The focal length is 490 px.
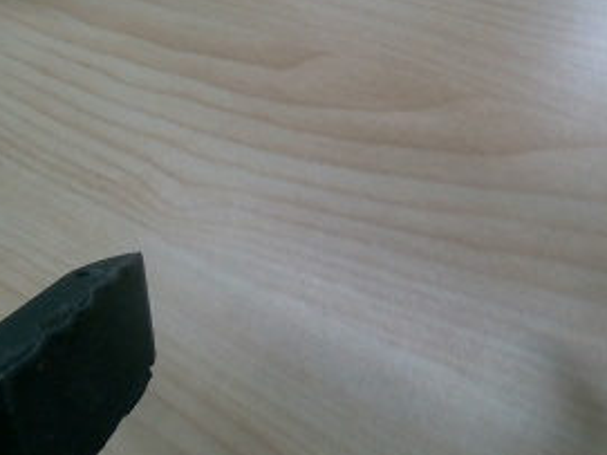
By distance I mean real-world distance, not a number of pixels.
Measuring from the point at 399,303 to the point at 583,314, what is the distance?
4.4 cm

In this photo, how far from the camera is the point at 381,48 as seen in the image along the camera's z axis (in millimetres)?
169

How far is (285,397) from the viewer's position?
113 mm

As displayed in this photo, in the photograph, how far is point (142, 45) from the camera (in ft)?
0.62

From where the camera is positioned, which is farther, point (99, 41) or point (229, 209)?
point (99, 41)

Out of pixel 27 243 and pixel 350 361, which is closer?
pixel 350 361

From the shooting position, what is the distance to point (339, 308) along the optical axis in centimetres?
12.2

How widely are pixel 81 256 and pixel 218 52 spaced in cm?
8.7

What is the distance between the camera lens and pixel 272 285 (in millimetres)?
128

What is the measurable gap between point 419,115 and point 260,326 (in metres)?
0.08

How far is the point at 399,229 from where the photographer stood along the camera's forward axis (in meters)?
0.13

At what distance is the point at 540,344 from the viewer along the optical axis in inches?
4.28

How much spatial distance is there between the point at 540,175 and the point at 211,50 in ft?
0.40

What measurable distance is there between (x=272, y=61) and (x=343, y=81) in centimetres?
2.8

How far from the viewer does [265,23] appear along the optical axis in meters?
0.18

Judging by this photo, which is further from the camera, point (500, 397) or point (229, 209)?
point (229, 209)

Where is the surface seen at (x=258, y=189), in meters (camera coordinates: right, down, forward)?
(-0.013, -0.011, 0.146)

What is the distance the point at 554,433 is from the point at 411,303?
0.04 metres

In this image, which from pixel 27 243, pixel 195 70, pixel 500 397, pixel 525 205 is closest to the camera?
pixel 500 397

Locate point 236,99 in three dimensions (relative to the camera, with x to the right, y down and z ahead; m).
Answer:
(-0.022, -0.043, 0.167)

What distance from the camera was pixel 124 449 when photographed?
4.45 inches

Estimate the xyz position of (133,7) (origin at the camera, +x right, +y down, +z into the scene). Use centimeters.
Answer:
(-6.8, -8.8, 20.3)

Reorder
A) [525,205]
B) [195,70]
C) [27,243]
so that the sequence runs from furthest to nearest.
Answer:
1. [195,70]
2. [27,243]
3. [525,205]
